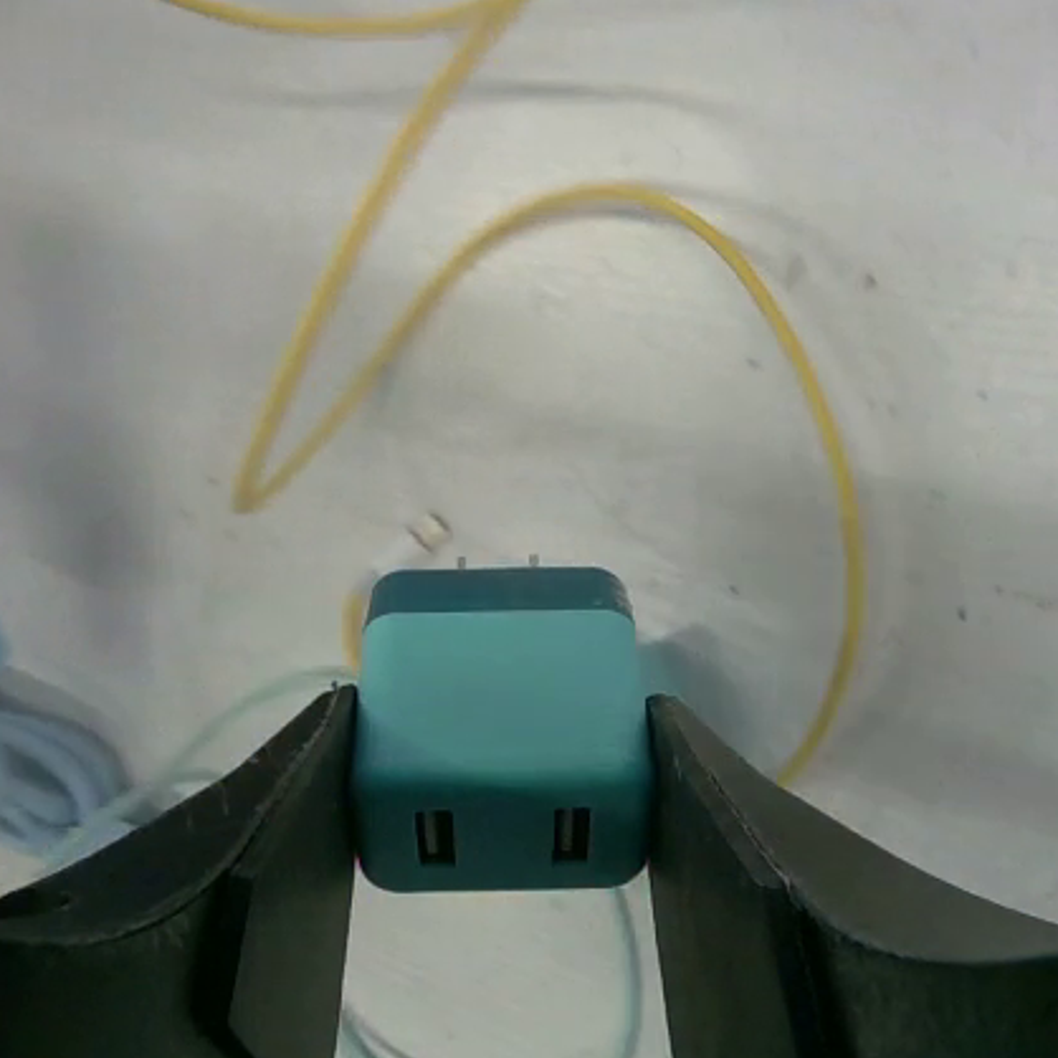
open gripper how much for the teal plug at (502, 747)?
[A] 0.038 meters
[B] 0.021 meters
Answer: A
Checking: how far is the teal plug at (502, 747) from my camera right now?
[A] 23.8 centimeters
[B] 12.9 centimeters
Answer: B
